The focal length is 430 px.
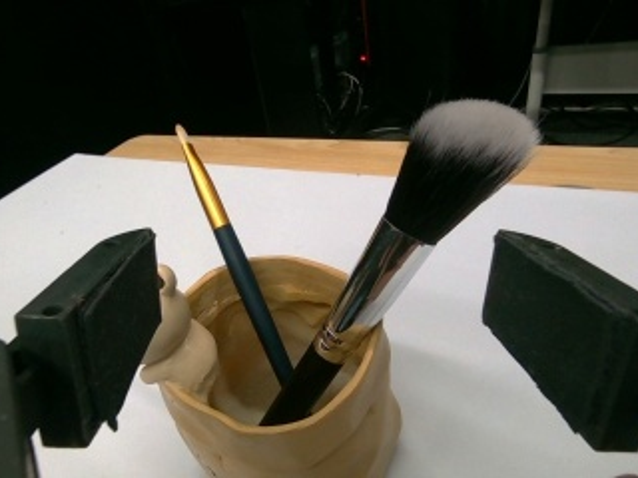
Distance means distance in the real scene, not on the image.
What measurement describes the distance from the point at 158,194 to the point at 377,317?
330mm

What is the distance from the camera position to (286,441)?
0.111m

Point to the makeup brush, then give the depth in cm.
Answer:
(405, 247), 11.3 cm

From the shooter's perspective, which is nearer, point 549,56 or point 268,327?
point 268,327

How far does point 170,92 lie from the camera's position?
1386mm

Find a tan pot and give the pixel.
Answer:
[302, 419]

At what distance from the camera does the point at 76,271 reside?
0.072 meters

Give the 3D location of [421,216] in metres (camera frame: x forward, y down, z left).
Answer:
(0.107, -0.006, -0.025)

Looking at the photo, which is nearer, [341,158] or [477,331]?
[477,331]

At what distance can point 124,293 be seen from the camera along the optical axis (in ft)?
0.251

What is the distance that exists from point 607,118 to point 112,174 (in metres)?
1.893

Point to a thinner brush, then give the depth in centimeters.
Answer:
[232, 255], 15.7 centimeters

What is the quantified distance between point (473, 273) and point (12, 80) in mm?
1148

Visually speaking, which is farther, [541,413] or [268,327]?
[541,413]

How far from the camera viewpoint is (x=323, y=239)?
0.981 ft

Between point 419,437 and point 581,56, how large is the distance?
1.482 metres

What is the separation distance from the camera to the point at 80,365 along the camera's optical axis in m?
0.063

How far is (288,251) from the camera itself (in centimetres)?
29.5

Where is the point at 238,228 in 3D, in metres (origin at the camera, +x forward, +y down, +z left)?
(0.329, -0.008, 0.062)

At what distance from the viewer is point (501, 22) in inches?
54.72
